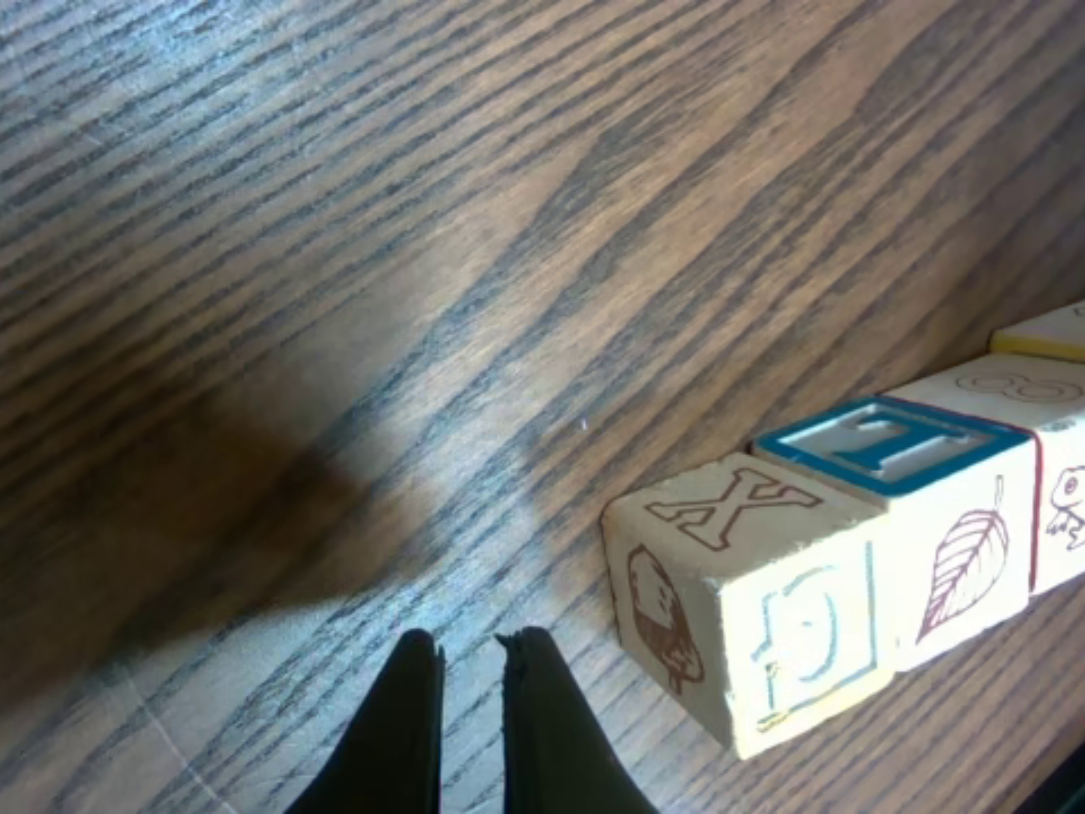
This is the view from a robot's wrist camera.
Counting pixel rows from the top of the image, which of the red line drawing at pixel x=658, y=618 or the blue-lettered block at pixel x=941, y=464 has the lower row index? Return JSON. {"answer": "the blue-lettered block"}
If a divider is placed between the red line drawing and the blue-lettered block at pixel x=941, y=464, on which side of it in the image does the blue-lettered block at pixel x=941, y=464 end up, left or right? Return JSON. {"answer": "right"}
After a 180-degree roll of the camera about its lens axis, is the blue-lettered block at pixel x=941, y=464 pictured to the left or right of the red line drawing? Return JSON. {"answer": "left"}
